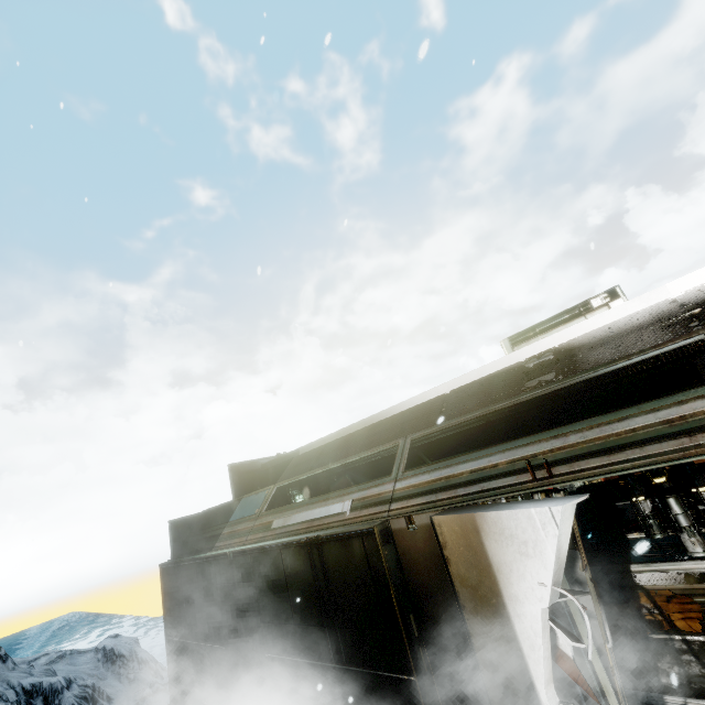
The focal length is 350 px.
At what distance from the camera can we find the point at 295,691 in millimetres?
4891

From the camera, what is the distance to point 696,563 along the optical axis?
22.6 ft

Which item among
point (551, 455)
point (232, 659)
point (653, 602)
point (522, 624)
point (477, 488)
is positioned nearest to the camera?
point (522, 624)

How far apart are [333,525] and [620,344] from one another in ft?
15.0

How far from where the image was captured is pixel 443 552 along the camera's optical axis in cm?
338

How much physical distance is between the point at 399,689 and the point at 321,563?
153cm

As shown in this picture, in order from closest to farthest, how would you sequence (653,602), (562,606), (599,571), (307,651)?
(562,606), (307,651), (653,602), (599,571)

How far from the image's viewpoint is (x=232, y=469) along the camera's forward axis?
10.6 metres

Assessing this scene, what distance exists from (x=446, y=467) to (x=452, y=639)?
5.55 feet

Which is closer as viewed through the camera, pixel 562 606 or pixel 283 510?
pixel 562 606

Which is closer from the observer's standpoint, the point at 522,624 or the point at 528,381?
the point at 522,624

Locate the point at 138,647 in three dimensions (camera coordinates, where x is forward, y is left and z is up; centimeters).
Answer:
(1191, 724, -996)

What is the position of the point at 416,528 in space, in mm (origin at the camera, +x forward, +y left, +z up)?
(4004, -732, -1996)

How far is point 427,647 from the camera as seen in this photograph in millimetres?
3855

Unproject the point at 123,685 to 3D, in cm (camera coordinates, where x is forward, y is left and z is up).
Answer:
(1045, 678, -988)

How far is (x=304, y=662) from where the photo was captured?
15.8 feet

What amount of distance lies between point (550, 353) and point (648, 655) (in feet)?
16.1

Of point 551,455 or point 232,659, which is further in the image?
point 232,659

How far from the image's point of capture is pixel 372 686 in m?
4.02

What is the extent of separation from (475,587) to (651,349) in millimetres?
2793

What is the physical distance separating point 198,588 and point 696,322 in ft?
30.0

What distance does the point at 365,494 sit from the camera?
500 centimetres

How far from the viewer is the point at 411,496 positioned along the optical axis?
4.32 m
